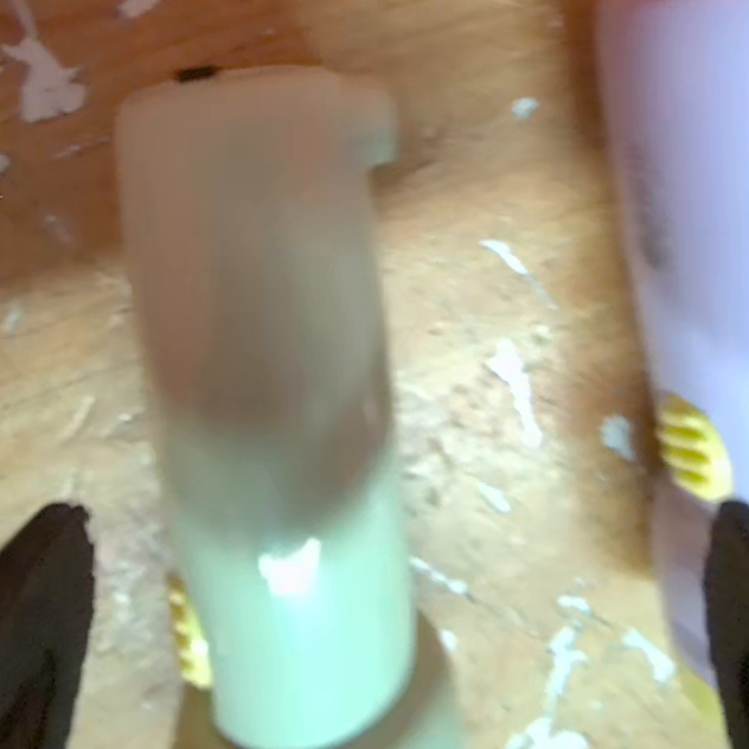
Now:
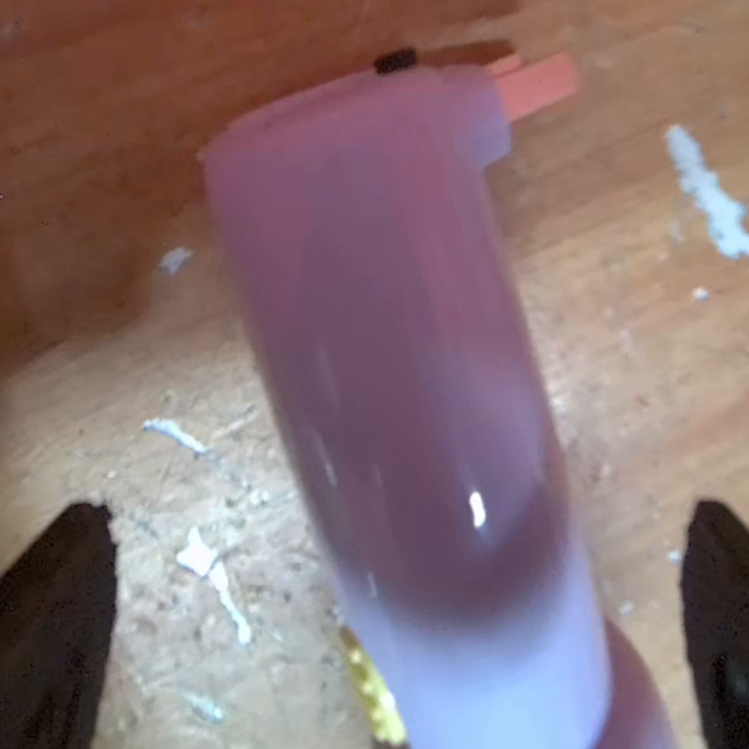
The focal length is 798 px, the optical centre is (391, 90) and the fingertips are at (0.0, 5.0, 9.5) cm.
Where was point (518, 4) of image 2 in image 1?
out of view
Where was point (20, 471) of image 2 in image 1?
[384, 268]
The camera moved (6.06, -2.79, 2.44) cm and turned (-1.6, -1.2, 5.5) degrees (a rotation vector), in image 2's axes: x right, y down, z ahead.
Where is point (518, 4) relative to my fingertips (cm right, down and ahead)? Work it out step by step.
Same point in image 1: out of view, so can't triangulate
Estimated depth ≈ 12.9 cm
Right of the camera = (x − centre x) × depth ÷ focal length = (518 − 391) × 12.9 ÷ 798 = 2.1 cm
Down from the camera = (y − centre y) × depth ÷ focal length = (4 − 90) × 12.9 ÷ 798 = -1.4 cm
Offset = (right, down, depth) − fingertips = (2.1, -1.4, 12.9) − (0.0, 5.0, 9.5) = (2.1, -6.4, 3.4) cm
Between the fingers? no
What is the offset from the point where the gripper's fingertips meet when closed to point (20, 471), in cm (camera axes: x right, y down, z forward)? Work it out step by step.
Same point in image 1: (384, 268)
Lens distortion: small
With the camera's turn undone = (384, 268) rotated by (1.6, 1.2, -5.5) degrees = (417, 244)
Disparity in x = 417 − 20 = 397 px
Pixels from centre = 417 − 391 = 26 px
Depth = (focal length × move right − pixels from centre × move ahead) ÷ disparity = (798 × 6.06 − 26 × 2.44) ÷ 397 = (4835.88 − 63.44) ÷ 397 = 4772.44 ÷ 397 = 12.0 cm
Right of the camera ≈ -5.6 cm
Down from the camera ≈ 5.4 cm
Offset = (right, down, depth) − fingertips = (-5.6, 5.4, 12.0) − (0.0, 5.0, 9.5) = (-5.6, 0.4, 2.5) cm
Between the fingers? no
